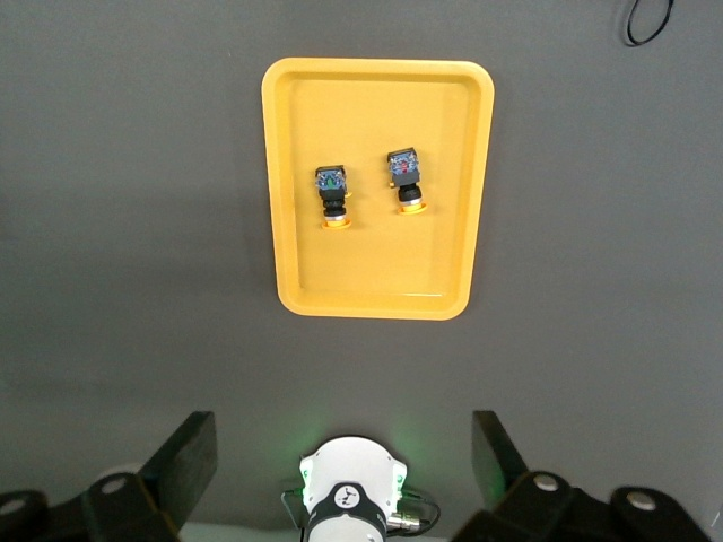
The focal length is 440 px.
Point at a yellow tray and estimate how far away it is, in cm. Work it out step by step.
Pixel: (334, 112)
Edges: (371, 316), (378, 60)
Size in the image = sqrt((378 - 371)**2 + (316 - 60)**2) = 256 px
Physical size ~ 33.1 cm
Distance = focal length * physical size / size in the image = 440 * 33.1 / 256 = 56.9 cm
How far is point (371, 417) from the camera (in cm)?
74.0
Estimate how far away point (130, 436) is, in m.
0.787
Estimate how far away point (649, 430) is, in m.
0.724
